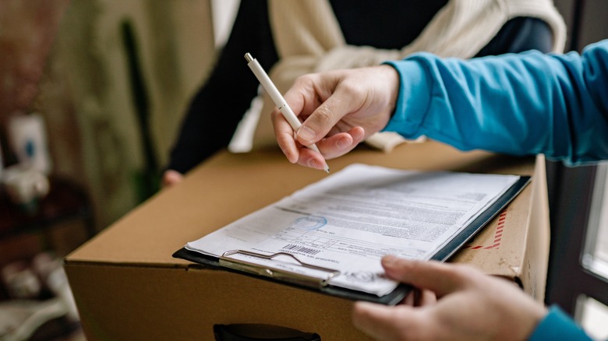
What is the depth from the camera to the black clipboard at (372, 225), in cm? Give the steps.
Edge pixels: (173, 254), (529, 176)
Actual size across the line of sight ~ 28.3 cm
Apparent size = sqrt((529 - 173)**2 + (254 - 176)**2) = 364 px
Focal length ~ 440 px
Distance = focal length * actual size / apparent size = 440 * 28.3 / 364 = 34.2 cm
